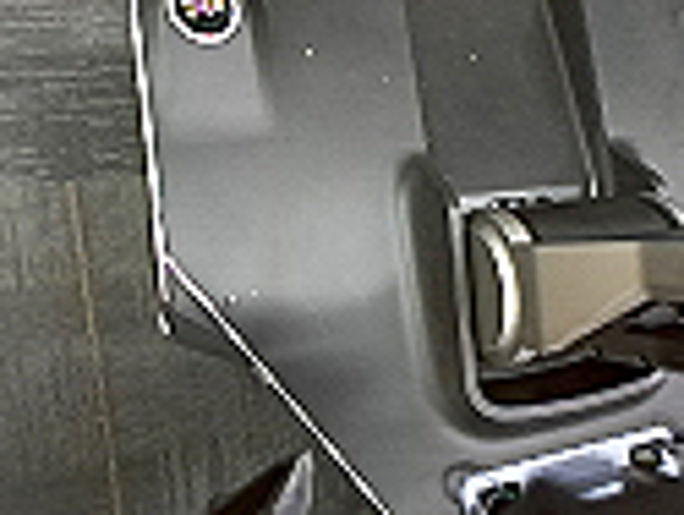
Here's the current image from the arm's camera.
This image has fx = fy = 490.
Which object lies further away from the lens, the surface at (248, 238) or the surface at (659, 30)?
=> The surface at (659, 30)
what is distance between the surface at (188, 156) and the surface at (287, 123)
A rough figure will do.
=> Around 0.08 metres
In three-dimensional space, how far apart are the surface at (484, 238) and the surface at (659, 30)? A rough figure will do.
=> Around 0.34 metres
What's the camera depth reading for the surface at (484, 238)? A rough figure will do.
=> Around 0.36 metres
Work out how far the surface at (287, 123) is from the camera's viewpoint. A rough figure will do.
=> Around 0.40 metres
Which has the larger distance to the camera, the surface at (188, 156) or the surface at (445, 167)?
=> The surface at (445, 167)
